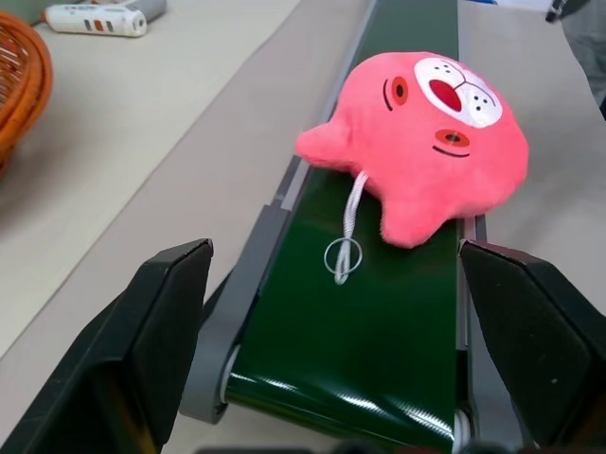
camera range gap the spot at x=326, y=186 over the spot at x=237, y=284: 4.1 centimeters
straight-line distance the spot at x=237, y=284 to the spot at x=341, y=346: 4.8 centimeters
lens-to-spot at x=341, y=346 distance: 13.4 centimeters
estimated depth of the spot at x=265, y=301: 14.4 centimeters
measured distance the spot at x=440, y=231 to the spot at x=326, y=186: 6.0 centimeters
the spot at x=36, y=175 camera depth: 26.2 centimeters
